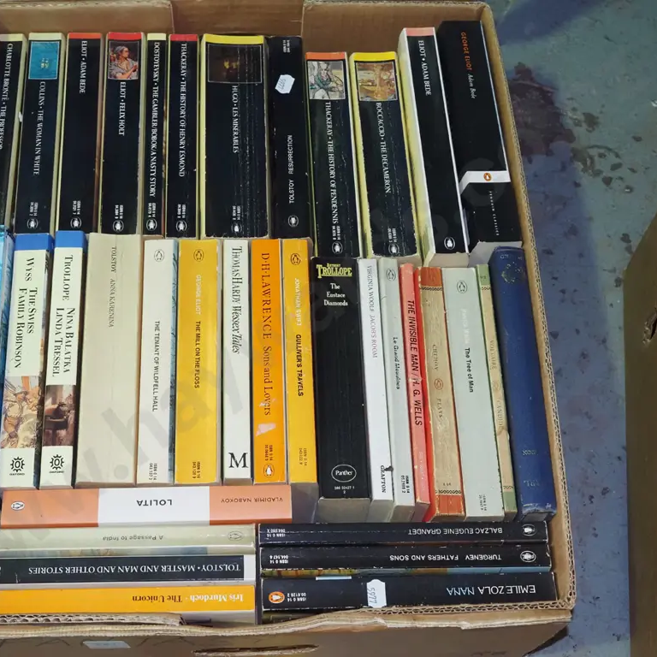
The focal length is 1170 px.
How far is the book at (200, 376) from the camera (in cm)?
83.3
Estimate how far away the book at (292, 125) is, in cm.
91.8
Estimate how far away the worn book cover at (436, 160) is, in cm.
90.4
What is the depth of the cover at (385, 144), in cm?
91.2
